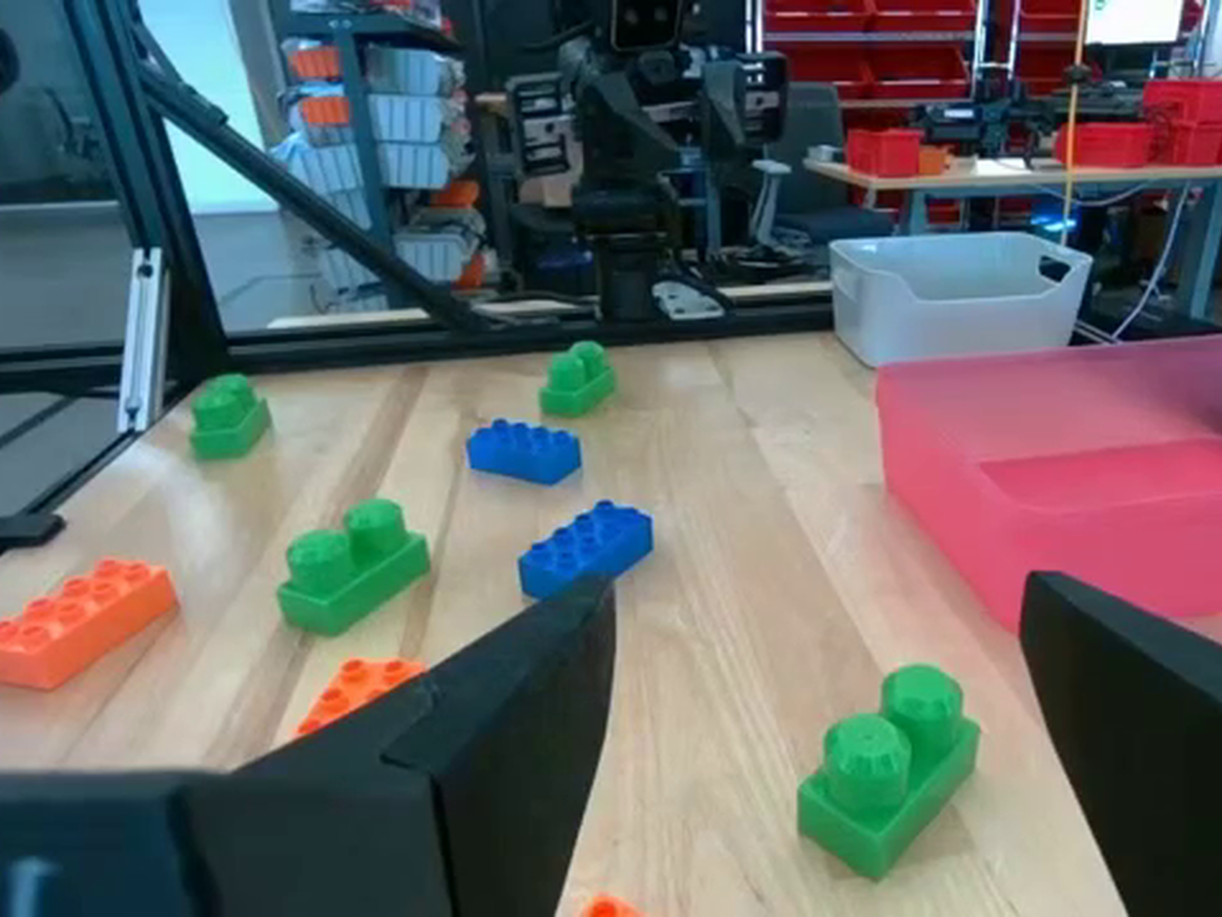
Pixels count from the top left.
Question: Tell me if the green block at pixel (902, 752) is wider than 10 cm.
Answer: Nope

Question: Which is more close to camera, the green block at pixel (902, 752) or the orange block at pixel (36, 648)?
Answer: The green block

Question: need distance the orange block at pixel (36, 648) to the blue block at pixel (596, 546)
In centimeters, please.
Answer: 21.8 cm

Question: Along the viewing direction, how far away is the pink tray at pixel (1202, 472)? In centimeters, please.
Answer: 47.6 cm

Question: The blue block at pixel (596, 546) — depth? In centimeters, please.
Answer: 37.7 cm

